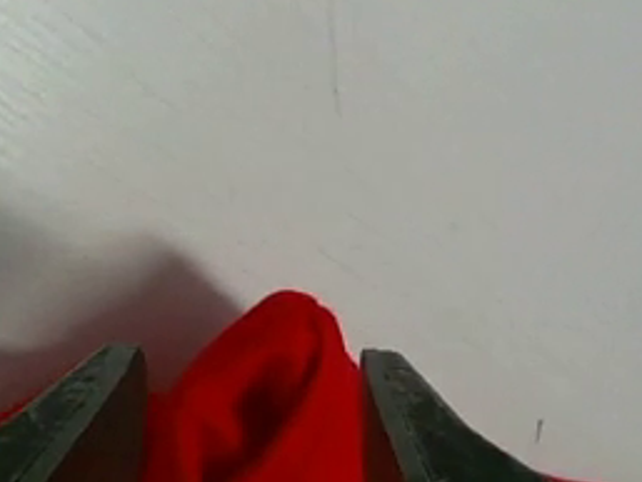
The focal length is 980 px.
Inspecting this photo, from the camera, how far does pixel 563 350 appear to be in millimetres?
356

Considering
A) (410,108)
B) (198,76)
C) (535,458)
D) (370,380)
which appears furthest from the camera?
(535,458)

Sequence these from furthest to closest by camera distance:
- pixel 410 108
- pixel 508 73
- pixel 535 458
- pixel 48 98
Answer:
pixel 535 458, pixel 508 73, pixel 410 108, pixel 48 98

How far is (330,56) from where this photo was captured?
235 millimetres

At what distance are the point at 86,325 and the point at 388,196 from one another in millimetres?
94

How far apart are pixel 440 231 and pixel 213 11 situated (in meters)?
0.106

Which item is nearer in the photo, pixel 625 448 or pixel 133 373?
pixel 133 373

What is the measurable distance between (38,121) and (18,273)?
0.031 meters

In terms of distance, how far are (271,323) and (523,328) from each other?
5.64 inches

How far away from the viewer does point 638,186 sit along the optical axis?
36.0cm

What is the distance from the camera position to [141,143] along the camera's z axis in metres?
0.204

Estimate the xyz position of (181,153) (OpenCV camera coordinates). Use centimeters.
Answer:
(-3.0, -1.9, 21.2)

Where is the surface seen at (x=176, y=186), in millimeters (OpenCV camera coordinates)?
(-32, -12, 214)

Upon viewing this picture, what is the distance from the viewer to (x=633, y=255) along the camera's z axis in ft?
1.222

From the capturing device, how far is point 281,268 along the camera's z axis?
0.800ft

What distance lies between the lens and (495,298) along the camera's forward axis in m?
0.315

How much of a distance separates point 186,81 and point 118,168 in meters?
0.024

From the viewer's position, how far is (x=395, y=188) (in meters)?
0.265

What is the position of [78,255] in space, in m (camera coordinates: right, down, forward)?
(-0.050, 0.003, 0.201)

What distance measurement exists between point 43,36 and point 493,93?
143 mm

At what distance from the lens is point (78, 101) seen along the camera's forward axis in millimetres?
191

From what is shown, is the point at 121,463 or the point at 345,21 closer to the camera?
the point at 121,463

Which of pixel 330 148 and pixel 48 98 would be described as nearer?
pixel 48 98
